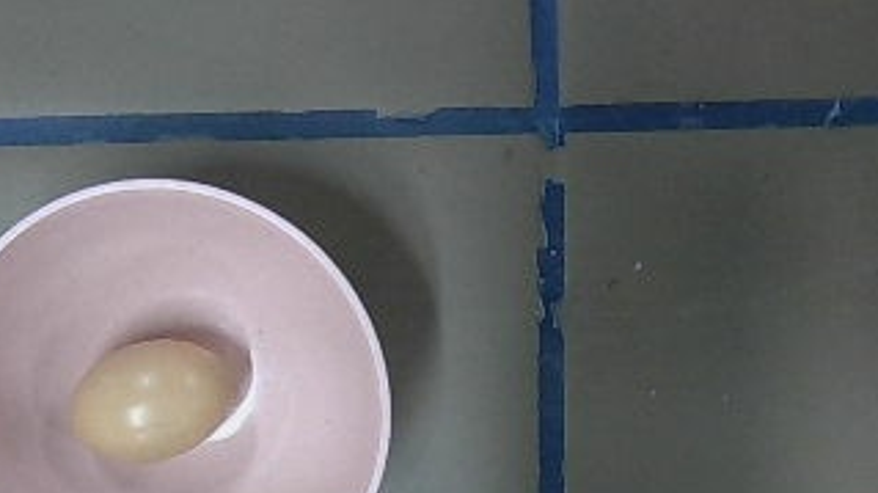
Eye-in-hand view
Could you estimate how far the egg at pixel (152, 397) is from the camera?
44.6 centimetres

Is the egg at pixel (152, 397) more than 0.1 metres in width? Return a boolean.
False

